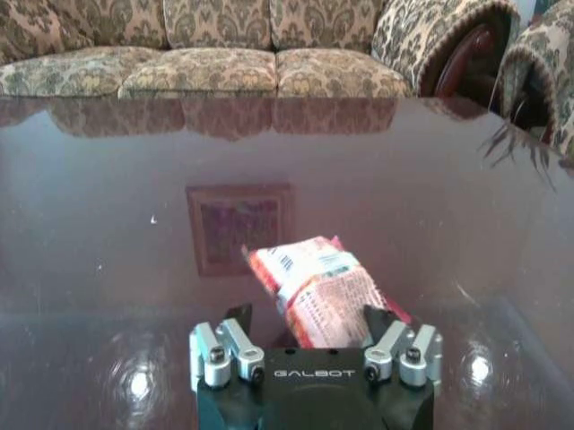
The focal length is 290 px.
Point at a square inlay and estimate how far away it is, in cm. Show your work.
Location: (240, 227)
Edge pixels: (192, 231), (294, 228)
Size in pixels = sqrt((294 - 192)^2 + (231 - 228)^2) = 102 px
Real size: about 12.2 cm
Depth = focal length * real size / size in pixels = 290 * 12.2 / 102 = 34.7 cm
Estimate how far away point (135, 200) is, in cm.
38.6
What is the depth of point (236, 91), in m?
1.024
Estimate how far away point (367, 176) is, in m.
0.450
